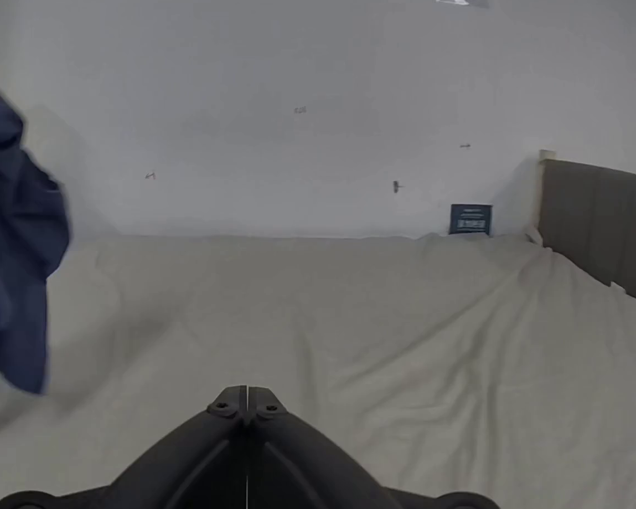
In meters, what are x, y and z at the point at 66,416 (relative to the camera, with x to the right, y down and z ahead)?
(-0.328, 0.229, 0.294)

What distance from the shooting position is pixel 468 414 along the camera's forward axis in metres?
0.353

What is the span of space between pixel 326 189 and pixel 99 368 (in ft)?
3.096

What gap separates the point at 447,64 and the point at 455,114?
187mm

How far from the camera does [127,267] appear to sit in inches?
31.62

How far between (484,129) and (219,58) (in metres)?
1.030

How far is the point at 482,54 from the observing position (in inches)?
37.54

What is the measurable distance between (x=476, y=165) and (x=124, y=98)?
1.449m

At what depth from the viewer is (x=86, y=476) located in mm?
225

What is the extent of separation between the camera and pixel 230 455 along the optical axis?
0.248 ft

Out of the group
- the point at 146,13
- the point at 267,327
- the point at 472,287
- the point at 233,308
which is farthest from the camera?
the point at 146,13

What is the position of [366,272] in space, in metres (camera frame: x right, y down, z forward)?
(0.124, 0.044, 0.797)

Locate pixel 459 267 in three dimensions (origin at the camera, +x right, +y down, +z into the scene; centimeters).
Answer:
(38.6, 3.5, 81.1)

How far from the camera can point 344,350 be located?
49.3 centimetres

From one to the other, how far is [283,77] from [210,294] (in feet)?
2.715

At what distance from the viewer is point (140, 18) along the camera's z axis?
3.064 feet

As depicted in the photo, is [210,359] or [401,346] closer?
[210,359]

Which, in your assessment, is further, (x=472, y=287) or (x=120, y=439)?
(x=472, y=287)

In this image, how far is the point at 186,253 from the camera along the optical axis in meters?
0.935

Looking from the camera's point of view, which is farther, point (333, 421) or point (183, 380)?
point (183, 380)

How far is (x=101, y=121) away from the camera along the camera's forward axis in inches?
42.76

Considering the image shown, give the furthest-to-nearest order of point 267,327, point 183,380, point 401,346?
point 267,327 → point 401,346 → point 183,380

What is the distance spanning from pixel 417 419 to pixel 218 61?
1240mm
